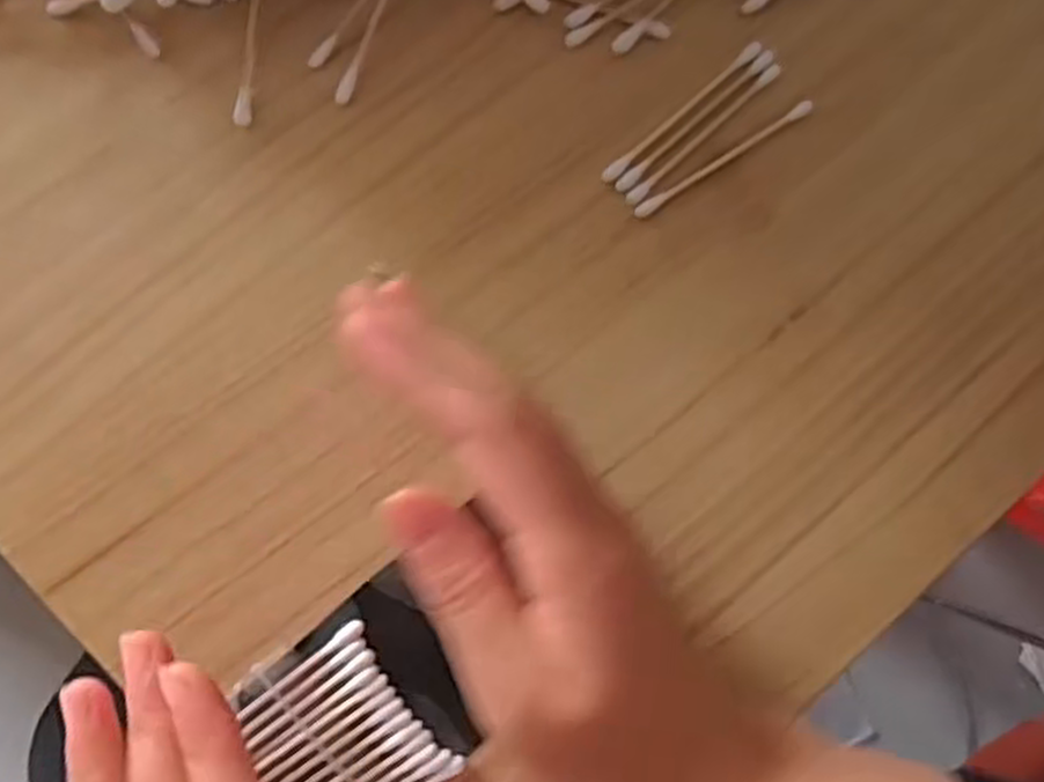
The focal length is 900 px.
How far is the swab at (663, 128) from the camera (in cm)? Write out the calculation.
Endpoints: (603, 181), (760, 42)
Physical size ≈ 6.9 cm
Apparent size = √((760 - 603)² + (181 - 42)²) = 210 px
Distance from the camera = focal length · physical size / apparent size = 900 · 6.9 / 210 = 29.6 cm
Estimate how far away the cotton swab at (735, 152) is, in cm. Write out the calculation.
Endpoints: (634, 216), (813, 104)
Physical size ≈ 7.0 cm
Apparent size = √((813 - 634)² + (216 - 104)²) = 211 px
Distance from the camera = focal length · physical size / apparent size = 900 · 7.0 / 211 = 29.9 cm
